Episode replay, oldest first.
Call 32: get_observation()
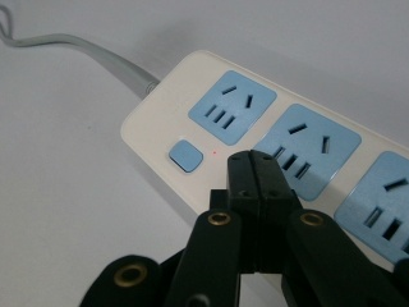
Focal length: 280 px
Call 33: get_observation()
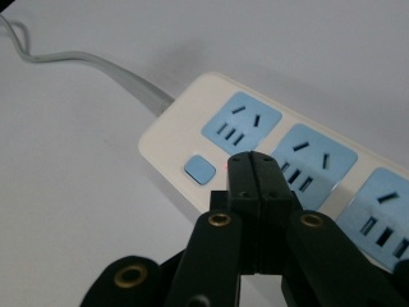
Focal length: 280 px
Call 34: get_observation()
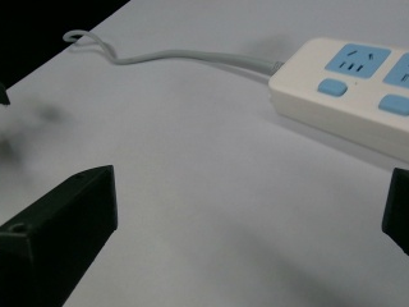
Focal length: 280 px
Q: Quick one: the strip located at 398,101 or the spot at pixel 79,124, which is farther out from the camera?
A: the spot at pixel 79,124
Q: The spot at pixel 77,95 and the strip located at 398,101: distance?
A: roughly 14.7 inches
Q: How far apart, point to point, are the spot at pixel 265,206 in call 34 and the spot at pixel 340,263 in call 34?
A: roughly 2.2 inches
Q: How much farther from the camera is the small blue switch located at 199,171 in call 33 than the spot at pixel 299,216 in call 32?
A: 3.0 inches
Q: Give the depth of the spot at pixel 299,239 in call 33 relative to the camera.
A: roughly 2.4 inches
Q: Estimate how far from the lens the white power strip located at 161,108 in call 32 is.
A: roughly 6.0 inches
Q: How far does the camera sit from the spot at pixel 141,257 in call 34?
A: roughly 7.6 inches
